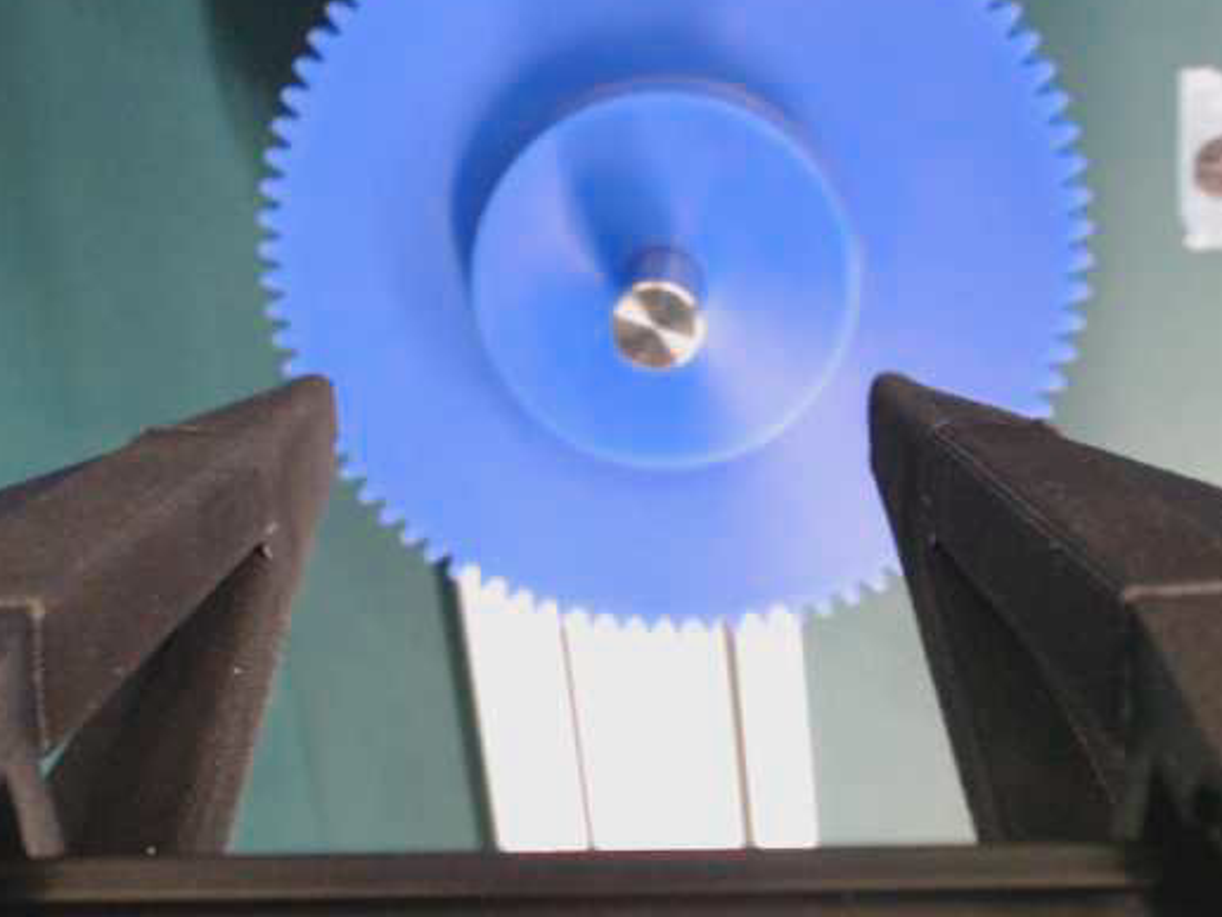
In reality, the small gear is 6 cm wide.
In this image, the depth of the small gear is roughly 21 cm.
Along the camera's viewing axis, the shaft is 20 cm out.
